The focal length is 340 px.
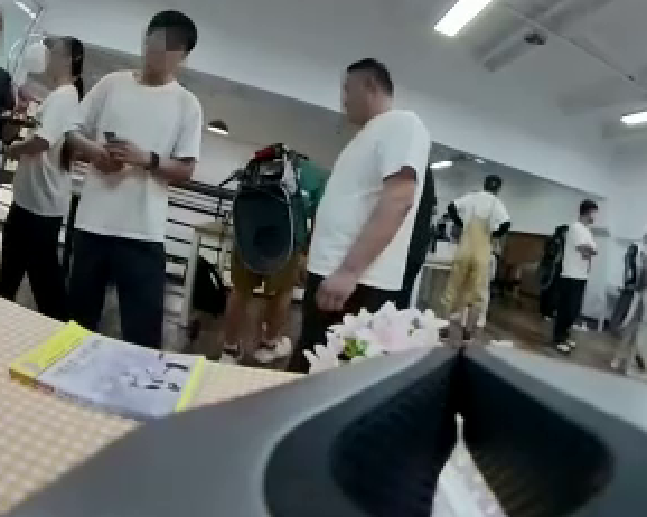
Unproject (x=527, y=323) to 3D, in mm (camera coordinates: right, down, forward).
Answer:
(2387, 909, 3665)

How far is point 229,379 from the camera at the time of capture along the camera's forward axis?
649mm

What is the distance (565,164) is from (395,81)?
8.830 ft

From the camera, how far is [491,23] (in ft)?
8.817

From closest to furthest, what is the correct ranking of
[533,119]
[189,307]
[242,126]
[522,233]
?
[189,307]
[533,119]
[522,233]
[242,126]

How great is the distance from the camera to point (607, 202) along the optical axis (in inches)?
155.15

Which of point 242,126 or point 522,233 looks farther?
point 242,126

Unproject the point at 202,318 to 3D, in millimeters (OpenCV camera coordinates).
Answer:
(-984, 499, 2923)

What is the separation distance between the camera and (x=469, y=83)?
11.154 ft

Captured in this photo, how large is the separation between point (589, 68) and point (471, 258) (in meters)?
2.715

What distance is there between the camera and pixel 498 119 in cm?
351.3

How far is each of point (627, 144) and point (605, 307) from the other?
263.3cm

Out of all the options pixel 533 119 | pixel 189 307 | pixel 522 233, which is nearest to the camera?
pixel 189 307

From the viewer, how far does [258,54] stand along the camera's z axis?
10.597 ft

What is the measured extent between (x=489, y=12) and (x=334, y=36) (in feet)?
5.620

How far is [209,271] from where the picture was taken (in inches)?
119.96

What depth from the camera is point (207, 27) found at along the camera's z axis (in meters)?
3.133

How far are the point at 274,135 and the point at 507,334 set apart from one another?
5419 mm

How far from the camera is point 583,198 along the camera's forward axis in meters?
4.024

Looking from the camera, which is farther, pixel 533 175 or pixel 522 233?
pixel 522 233

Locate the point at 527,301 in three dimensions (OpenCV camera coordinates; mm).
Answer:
(3069, 802, 4677)

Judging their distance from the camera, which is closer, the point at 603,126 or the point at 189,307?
the point at 189,307

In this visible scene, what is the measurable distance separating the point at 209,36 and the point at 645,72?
4882mm
